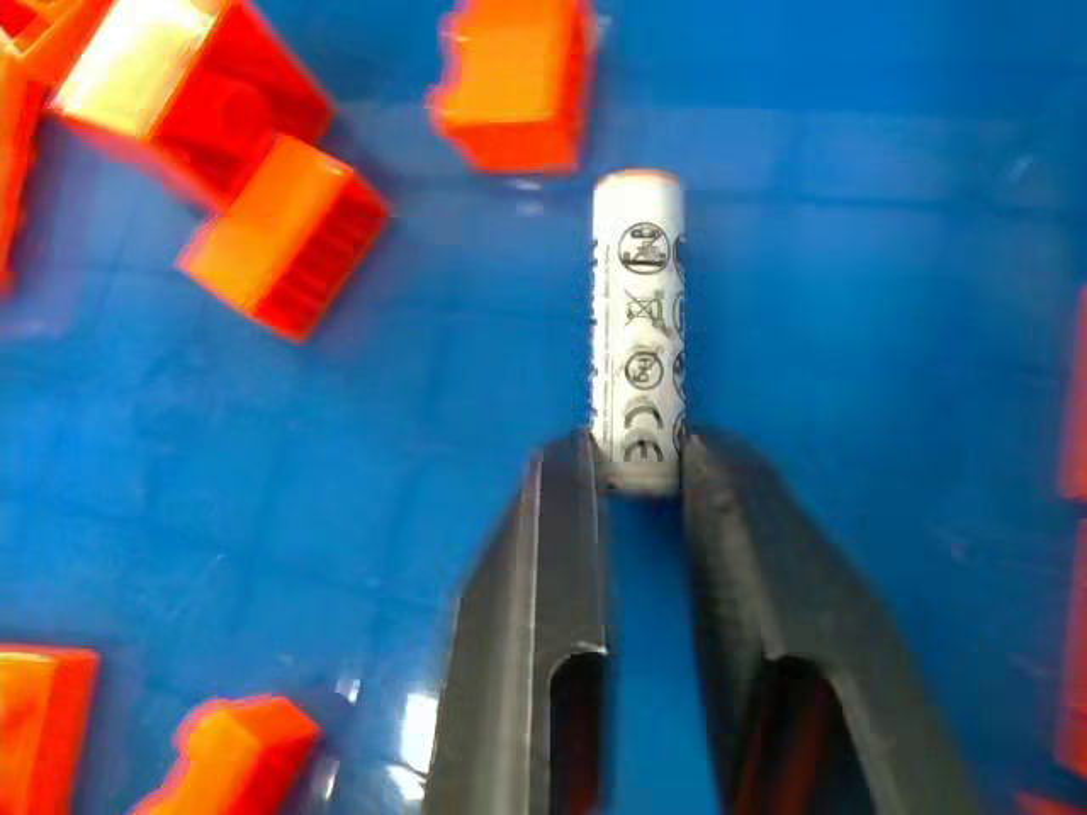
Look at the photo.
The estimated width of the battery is 13mm.
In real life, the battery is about 48mm long.
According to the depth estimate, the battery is 97mm from the camera.
